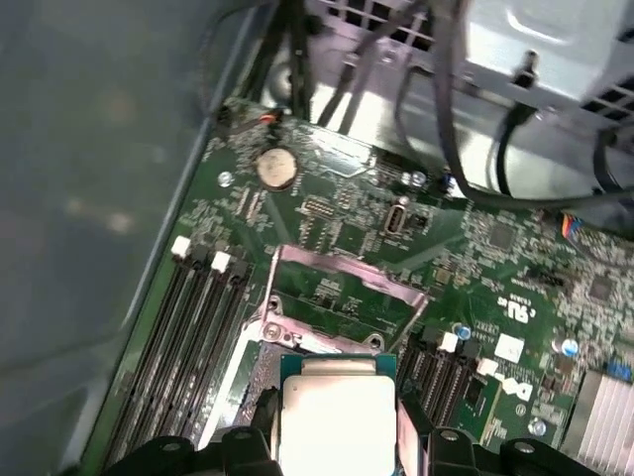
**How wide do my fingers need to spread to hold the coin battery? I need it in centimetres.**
2 cm

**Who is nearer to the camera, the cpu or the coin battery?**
the cpu

